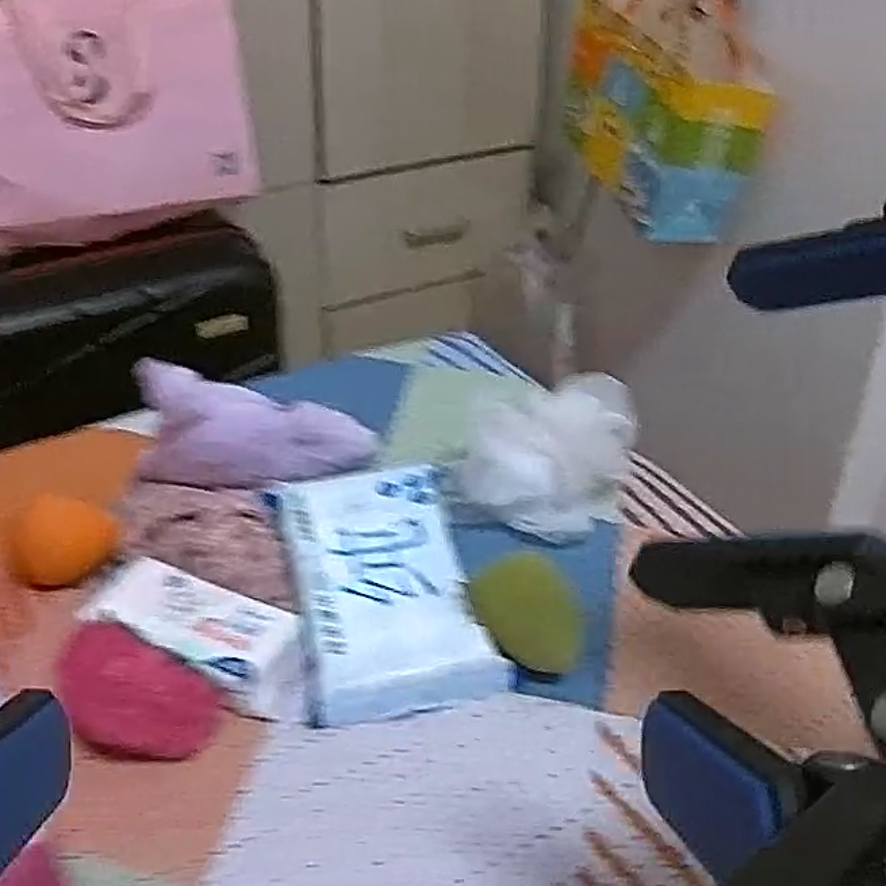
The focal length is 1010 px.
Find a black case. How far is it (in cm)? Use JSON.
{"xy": [45, 332], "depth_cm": 96.4}
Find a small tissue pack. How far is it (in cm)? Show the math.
Location: (390, 632)
Opposite edges: (302, 607), (465, 576)
Size in the image = √((465 − 302)² + (607 − 576)²) = 166 px
True size ≈ 6.6 cm
Depth = focal length × true size / size in the image = 1010 × 6.6 / 166 = 40.2 cm
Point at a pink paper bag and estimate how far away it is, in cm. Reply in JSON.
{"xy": [98, 112], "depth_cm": 96.4}
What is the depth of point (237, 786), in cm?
35.0
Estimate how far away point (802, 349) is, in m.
1.001
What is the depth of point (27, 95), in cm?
93.8
